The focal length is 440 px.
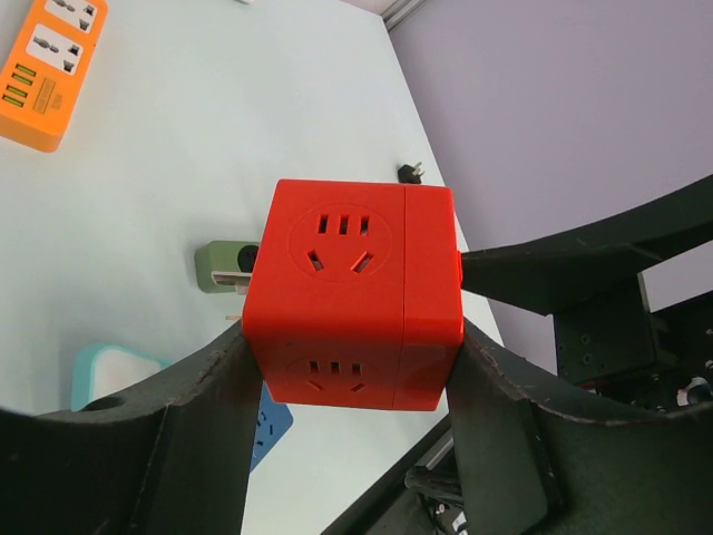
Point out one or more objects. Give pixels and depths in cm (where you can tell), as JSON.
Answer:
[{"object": "red socket cube", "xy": [352, 297], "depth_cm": 11.4}, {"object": "orange power strip", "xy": [42, 67], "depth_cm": 34.9}, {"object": "green power strip", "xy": [217, 265]}]

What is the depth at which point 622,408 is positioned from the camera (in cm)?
6.9

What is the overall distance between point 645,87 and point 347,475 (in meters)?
0.683

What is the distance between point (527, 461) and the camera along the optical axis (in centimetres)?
7.5

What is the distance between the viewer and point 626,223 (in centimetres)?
17.0

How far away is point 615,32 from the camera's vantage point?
0.650 meters

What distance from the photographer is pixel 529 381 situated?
86 mm

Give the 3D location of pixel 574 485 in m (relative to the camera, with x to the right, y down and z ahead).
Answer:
(0.030, 0.031, 0.061)

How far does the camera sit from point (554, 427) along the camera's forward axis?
0.065 meters

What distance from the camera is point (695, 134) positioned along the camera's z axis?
0.618 metres

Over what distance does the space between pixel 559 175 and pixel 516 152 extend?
8.7cm

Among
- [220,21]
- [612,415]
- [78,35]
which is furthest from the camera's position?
[220,21]

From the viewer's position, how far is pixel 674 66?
616mm

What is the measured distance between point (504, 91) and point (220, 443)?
0.811 metres

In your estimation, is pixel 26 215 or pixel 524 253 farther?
pixel 26 215

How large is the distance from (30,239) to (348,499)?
396mm

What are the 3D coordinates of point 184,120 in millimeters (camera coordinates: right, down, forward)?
(-187, -156, 465)

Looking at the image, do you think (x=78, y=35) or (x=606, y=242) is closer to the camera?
(x=606, y=242)
